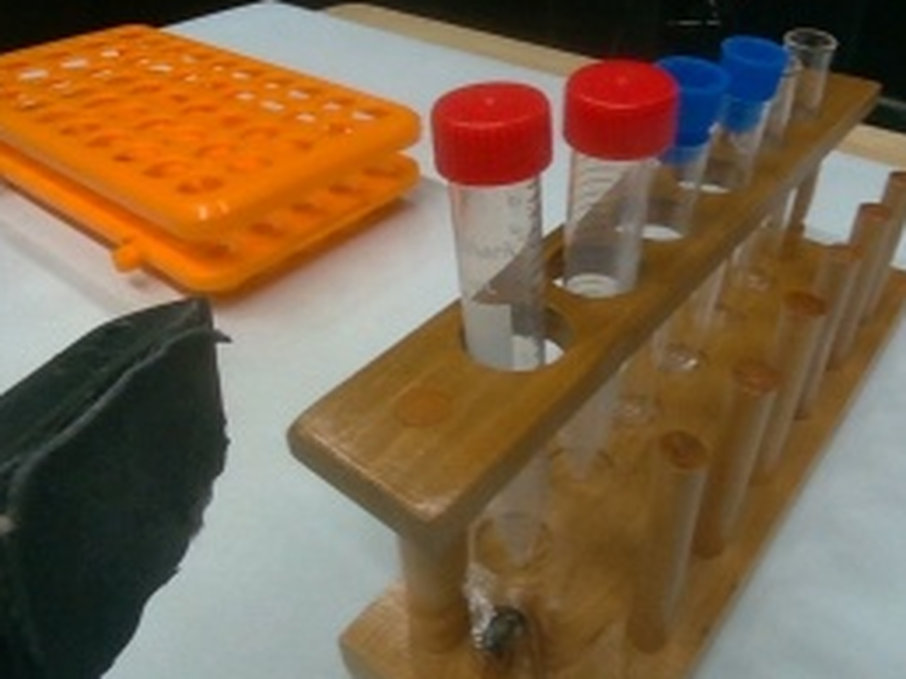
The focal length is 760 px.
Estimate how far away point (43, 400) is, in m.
0.064
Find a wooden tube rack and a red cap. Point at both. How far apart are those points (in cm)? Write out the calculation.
Wooden tube rack: at (432, 428), depth ≈ 13.2 cm
Red cap: at (491, 117), depth ≈ 12.3 cm
Difference in the image plane ≈ 5.3 cm
Depth difference = 13.2 − 12.3 = 0.9 cm
Straight-line distance = √(difference in the image plane² + depth difference²) = √(5.3² + 0.9²) = 5.4 cm
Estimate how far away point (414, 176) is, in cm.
35.9
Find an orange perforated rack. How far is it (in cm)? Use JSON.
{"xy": [197, 152], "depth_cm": 31.6}
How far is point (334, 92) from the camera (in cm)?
36.6
